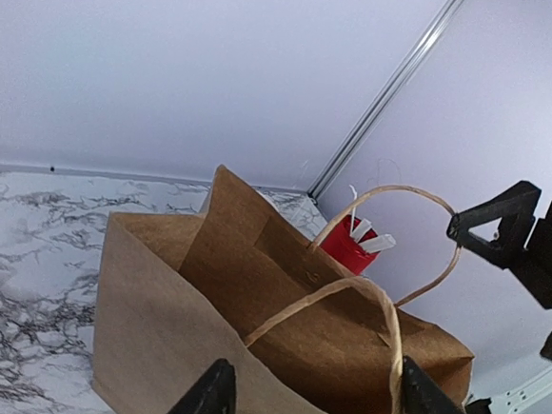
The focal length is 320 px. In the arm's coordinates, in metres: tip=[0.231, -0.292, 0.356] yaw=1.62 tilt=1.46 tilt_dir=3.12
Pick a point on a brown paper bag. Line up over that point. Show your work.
Brown paper bag: at (183, 306)
Spot straight below the gripper: below the image
Gap right in the image ≈ -0.041 m
Gap up in the image ≈ 0.047 m
Image right, in the arm's axes = (cos(yaw), sin(yaw)) = (cos(1.62), sin(1.62)) = (-0.049, 0.999)
Image up, in the arm's axes = (-sin(yaw), cos(yaw)) = (-0.999, -0.049)
Move = gap right × image right + gap up × image up = -0.041 × (-0.049, 0.999) + 0.047 × (-0.999, -0.049) = (-0.045, -0.043) m
Goal = tip + move = (0.231, -0.292) + (-0.045, -0.043) = (0.186, -0.335) m
Distance to move = √((-0.045)² + (-0.043)²) = 0.062 m
Lined up to begin with (within 0.02 m)? 0.062 ≥ 0.02, so no
